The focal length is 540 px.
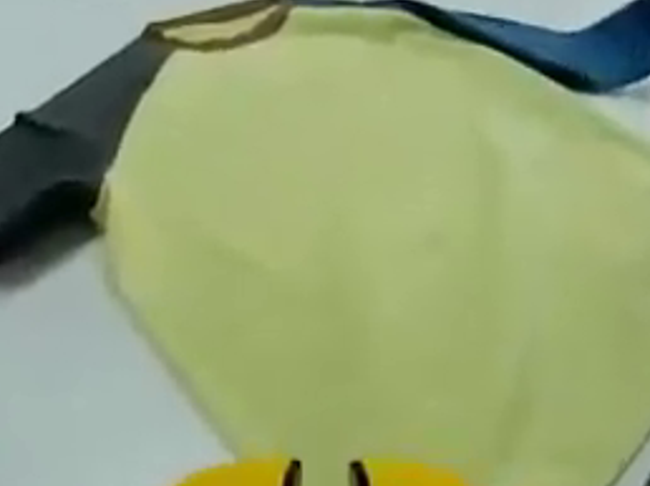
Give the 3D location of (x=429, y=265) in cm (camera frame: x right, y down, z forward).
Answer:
(4.9, 1.1, 24.9)

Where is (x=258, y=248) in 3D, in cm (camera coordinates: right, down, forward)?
(-3.1, 0.2, 25.2)

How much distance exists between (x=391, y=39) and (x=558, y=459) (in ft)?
1.102

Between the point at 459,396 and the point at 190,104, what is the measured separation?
9.70 inches

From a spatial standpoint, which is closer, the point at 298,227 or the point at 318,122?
the point at 298,227

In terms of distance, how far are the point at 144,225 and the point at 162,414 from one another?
0.336ft

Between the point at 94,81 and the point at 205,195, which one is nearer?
the point at 205,195

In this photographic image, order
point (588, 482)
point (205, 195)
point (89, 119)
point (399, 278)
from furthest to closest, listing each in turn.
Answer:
point (89, 119) > point (205, 195) > point (399, 278) > point (588, 482)

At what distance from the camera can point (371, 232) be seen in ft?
0.860

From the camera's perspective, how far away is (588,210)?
28.0 cm

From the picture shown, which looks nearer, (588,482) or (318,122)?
(588,482)

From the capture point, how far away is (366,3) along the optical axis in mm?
440

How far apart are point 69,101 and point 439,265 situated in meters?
0.273

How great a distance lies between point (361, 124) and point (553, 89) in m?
0.159

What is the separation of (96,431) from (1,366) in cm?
5.9

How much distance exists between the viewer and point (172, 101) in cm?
33.8

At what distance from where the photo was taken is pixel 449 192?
11.23 inches

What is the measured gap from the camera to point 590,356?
21.5 cm

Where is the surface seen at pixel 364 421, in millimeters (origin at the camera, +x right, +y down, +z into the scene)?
(15, 68, 194)

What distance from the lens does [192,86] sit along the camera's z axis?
1.146 ft

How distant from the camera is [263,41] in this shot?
399 mm

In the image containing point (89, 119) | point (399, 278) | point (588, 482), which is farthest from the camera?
point (89, 119)

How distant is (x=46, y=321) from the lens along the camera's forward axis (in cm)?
21.7
